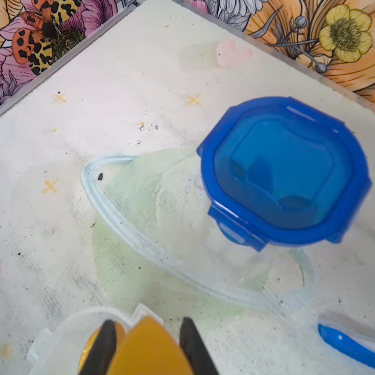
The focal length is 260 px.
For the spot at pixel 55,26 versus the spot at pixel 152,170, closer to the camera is the spot at pixel 152,170.
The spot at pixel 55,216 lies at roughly 28.7cm from the camera.
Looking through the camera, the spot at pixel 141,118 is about 33.7cm away.
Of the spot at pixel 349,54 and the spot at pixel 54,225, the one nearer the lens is the spot at pixel 54,225.
